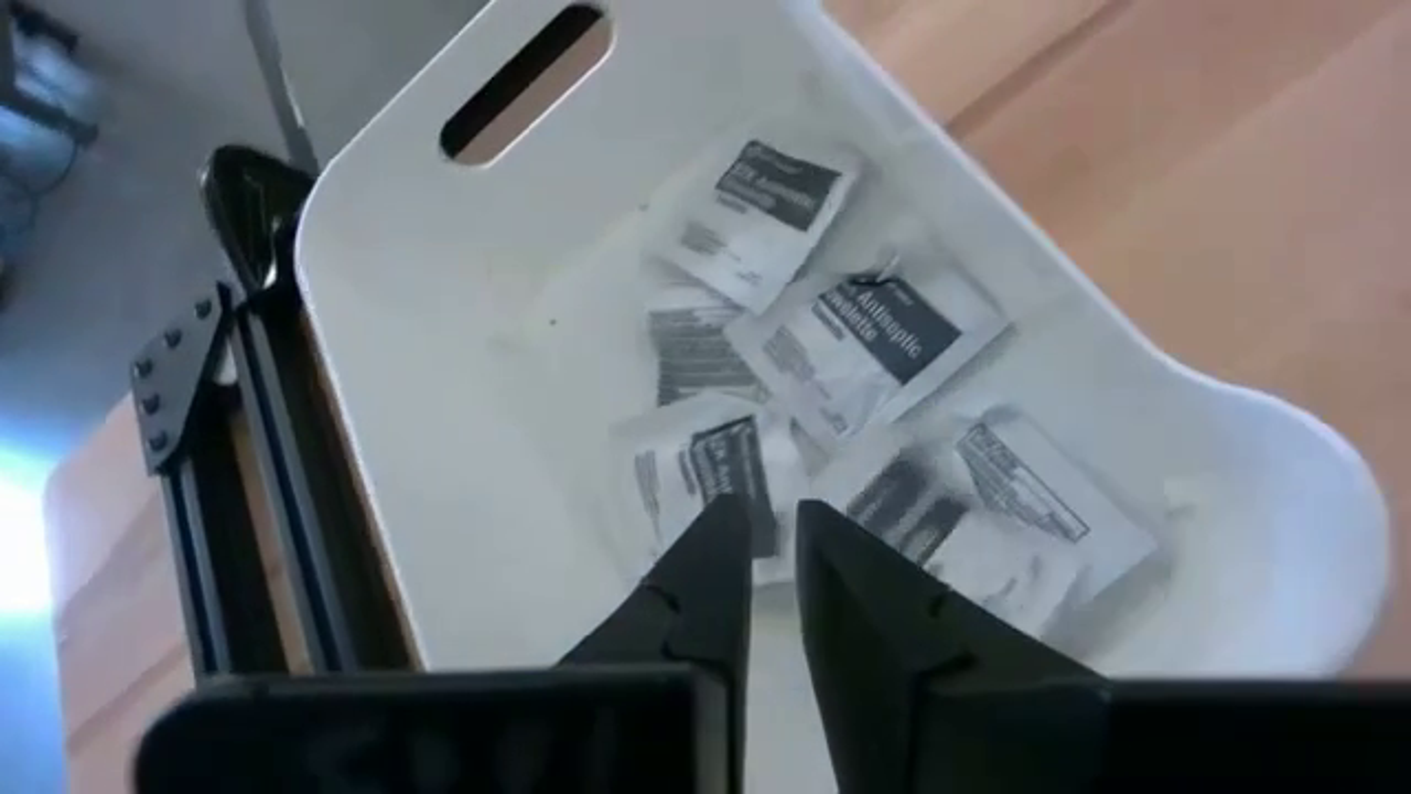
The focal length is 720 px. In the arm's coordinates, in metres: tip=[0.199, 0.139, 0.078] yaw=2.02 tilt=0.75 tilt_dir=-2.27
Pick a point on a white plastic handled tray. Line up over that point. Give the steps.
White plastic handled tray: at (444, 376)
Spot straight below the gripper: (859, 568)
Gap right in the picture ≈ -0.099 m
Gap up in the picture ≈ 0.050 m
Picture right, in the arm's axes = (cos(yaw), sin(yaw)) = (cos(2.02), sin(2.02)) = (-0.434, 0.901)
Picture up, in the arm's axes = (-sin(yaw), cos(yaw)) = (-0.901, -0.434)
Move = gap right * picture right + gap up * picture up = -0.099 * (-0.434, 0.901) + 0.050 * (-0.901, -0.434) = (-0.002, -0.111) m
Target = tip + move = (0.199, 0.139) + (-0.002, -0.111) = (0.197, 0.028) m
Distance to move = sqrt((-0.002)^2 + (-0.111)^2) = 0.111 m
Already lined up (within 0.02 m)? 0.111 >= 0.02, so no
